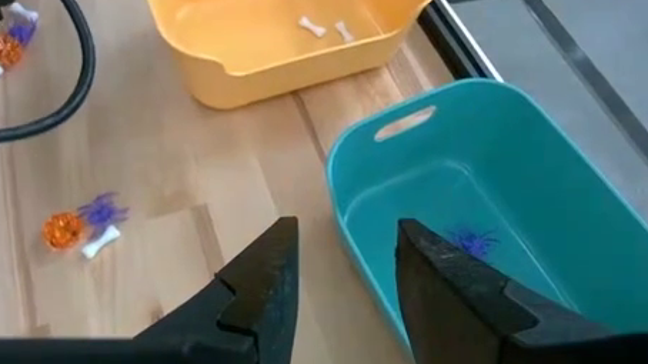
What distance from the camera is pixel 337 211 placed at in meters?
0.26

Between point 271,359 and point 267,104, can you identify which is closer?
point 271,359

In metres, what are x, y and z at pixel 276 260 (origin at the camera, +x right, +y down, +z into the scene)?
(-0.008, 0.014, 0.081)

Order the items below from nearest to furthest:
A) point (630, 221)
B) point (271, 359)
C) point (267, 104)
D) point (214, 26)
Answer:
point (271, 359), point (630, 221), point (267, 104), point (214, 26)

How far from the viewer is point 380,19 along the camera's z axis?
40.6 cm

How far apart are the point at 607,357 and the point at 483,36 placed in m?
1.74

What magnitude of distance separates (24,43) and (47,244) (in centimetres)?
18.1

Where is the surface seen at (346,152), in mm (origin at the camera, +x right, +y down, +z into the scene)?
(13, -18, 271)

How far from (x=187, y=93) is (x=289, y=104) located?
0.08 metres

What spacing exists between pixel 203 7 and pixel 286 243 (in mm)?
359

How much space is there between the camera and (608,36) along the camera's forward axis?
1.69 metres

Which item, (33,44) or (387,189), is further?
(33,44)

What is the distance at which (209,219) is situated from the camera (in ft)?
1.03

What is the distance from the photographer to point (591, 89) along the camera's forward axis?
1553mm

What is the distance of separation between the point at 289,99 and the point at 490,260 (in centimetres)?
19.1

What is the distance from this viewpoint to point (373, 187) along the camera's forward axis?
0.33 metres

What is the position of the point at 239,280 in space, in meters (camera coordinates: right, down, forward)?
(-0.013, 0.015, 0.073)

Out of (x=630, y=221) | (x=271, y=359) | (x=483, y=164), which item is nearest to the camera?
(x=271, y=359)

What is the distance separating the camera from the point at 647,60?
5.414ft

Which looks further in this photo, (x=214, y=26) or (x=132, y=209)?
(x=214, y=26)

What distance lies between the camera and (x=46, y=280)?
282mm

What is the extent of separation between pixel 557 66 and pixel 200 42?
153.4 centimetres

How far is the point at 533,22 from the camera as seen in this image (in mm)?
1681
